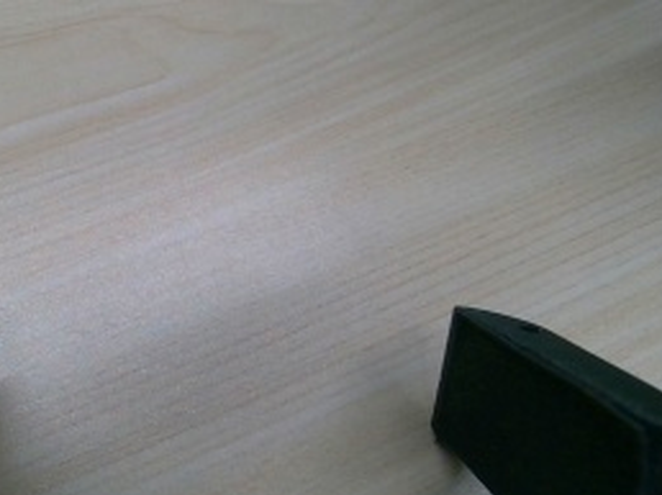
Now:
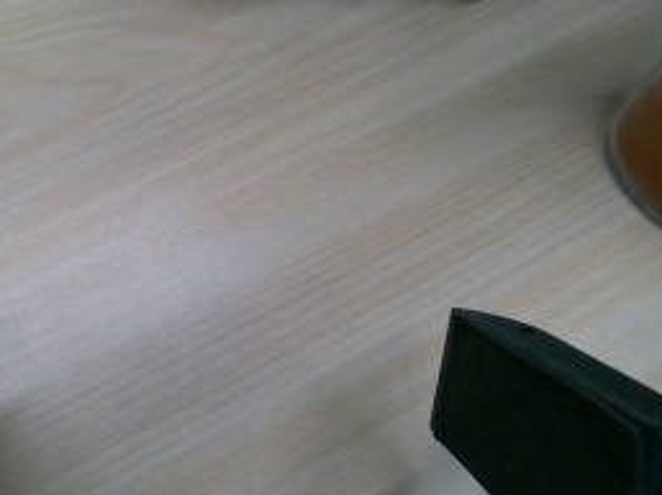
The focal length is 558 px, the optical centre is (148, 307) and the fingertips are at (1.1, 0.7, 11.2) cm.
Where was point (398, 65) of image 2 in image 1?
[568, 24]
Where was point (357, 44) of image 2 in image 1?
[524, 4]
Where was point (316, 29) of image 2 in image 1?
out of view
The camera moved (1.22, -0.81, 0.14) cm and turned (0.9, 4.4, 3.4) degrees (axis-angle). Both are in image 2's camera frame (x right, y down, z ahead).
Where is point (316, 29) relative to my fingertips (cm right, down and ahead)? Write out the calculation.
Same point in image 1: out of view, so can't triangulate
Estimated depth ≈ 13.7 cm
Right of the camera = (x − centre x) × depth / focal length = (316 − 148) × 13.7 / 558 = 4.1 cm
Down from the camera = (y − centre y) × depth / focal length = (29 − 307) × 13.7 / 558 = -6.8 cm
Offset = (right, down, depth) − fingertips = (4.1, -6.8, 13.7) − (1.1, 0.7, 11.2) = (3.0, -7.5, 2.5) cm
Would the fingertips close on that exact spot? no
